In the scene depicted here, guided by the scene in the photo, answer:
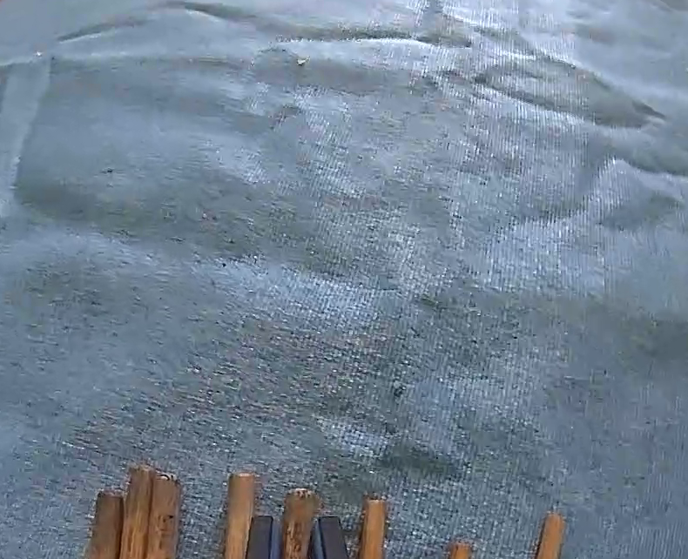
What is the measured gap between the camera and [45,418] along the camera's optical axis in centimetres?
13.3

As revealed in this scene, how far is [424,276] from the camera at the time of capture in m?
0.153

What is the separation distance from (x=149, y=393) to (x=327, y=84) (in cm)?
13.2

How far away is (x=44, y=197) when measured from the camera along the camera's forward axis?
0.578ft

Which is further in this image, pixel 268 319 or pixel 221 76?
pixel 221 76

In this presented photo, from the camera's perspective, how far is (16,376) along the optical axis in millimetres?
139

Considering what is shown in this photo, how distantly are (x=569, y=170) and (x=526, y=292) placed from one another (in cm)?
5.7

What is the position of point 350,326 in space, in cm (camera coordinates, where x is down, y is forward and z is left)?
(1.3, 14.6, -0.2)

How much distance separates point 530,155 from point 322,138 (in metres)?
0.073

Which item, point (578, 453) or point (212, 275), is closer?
point (578, 453)

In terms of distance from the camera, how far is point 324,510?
0.396 feet

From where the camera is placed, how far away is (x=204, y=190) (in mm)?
172

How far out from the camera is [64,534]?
11.6 cm

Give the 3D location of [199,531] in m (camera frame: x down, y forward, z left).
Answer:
(0.061, 0.117, 0.035)

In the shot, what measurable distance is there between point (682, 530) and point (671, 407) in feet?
0.117

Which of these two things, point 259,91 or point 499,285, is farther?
point 259,91

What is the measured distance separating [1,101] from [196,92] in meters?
0.107

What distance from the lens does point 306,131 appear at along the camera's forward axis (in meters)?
0.185

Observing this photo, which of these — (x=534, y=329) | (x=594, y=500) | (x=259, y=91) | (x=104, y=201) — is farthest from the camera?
(x=259, y=91)

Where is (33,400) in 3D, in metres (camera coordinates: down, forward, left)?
(0.032, 0.136, 0.091)

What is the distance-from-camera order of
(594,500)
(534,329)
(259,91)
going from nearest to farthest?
(594,500) < (534,329) < (259,91)

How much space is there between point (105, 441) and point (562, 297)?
0.448ft

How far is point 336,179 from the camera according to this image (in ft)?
0.566
